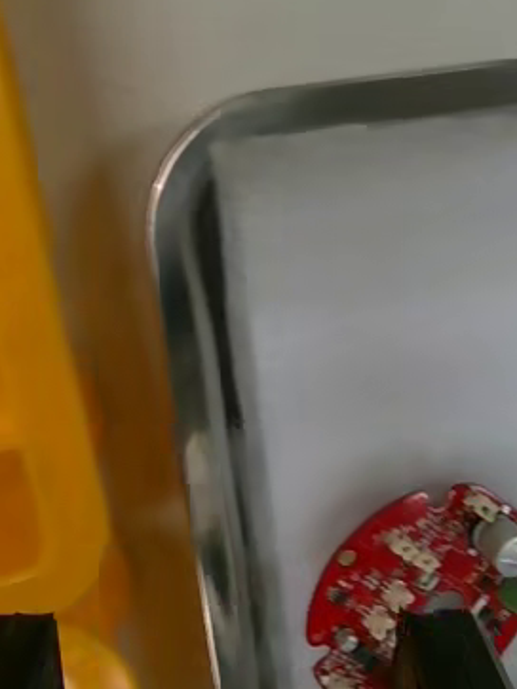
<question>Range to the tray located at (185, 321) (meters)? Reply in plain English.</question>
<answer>The z-distance from the camera to the tray located at (185, 321) is 0.215 metres.</answer>
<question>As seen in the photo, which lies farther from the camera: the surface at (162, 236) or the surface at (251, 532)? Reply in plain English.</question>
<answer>Between the surface at (162, 236) and the surface at (251, 532), the more distant from the lens is the surface at (251, 532).</answer>
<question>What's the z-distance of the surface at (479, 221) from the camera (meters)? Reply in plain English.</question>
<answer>The image puts the surface at (479, 221) at a depth of 0.245 metres.</answer>
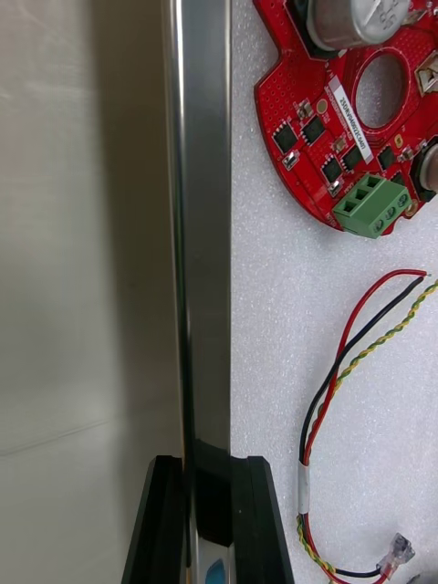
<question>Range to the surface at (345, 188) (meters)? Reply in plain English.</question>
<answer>The z-distance from the camera to the surface at (345, 188) is 0.153 metres.</answer>
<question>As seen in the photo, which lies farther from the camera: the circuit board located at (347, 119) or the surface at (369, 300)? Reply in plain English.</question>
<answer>Between the circuit board located at (347, 119) and the surface at (369, 300), the more distant from the lens is the surface at (369, 300).</answer>
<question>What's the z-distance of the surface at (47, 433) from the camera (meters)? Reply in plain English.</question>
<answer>The image puts the surface at (47, 433) at a depth of 0.133 metres.</answer>
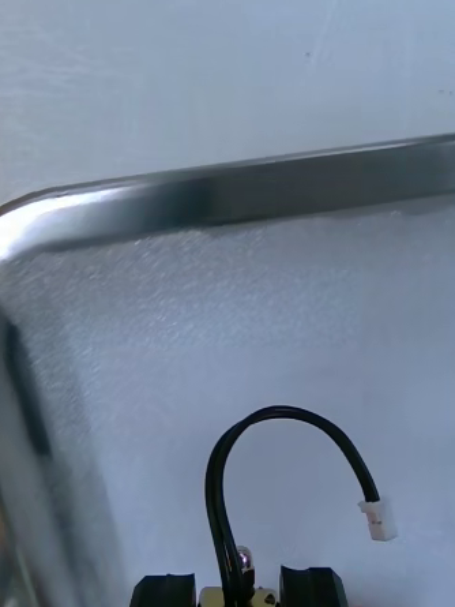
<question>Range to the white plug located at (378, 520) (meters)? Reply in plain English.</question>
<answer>The z-distance from the camera to the white plug located at (378, 520) is 0.163 metres.</answer>
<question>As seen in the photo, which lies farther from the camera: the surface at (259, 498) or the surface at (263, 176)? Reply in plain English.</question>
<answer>Between the surface at (259, 498) and the surface at (263, 176), the more distant from the lens is the surface at (259, 498).</answer>
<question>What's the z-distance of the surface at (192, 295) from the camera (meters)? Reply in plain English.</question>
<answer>The image puts the surface at (192, 295) at a depth of 0.141 metres.</answer>
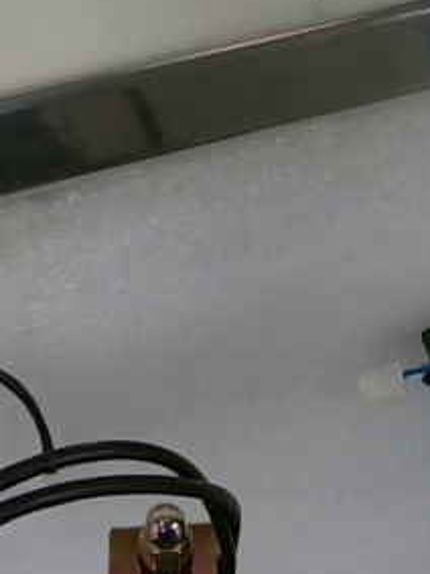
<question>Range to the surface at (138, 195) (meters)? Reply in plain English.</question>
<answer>The z-distance from the camera to the surface at (138, 195) is 0.136 metres.</answer>
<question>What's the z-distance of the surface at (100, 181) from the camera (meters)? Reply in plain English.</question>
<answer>The image puts the surface at (100, 181) at a depth of 0.133 metres.</answer>
